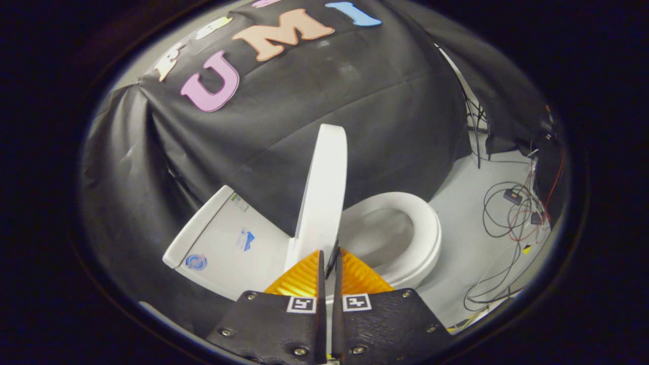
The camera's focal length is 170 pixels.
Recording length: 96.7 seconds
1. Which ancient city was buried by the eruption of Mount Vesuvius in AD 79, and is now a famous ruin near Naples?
Pompeii
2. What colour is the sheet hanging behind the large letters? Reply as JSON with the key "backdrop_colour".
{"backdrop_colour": "black"}
3. distance from camera to the point located at (426,239) in centimetres?
31.1
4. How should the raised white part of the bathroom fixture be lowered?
Slowly and gently, without slamming
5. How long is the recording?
96.7 seconds
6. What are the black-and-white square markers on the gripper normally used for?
They let a camera recognise and track the position of the parts they are attached to.
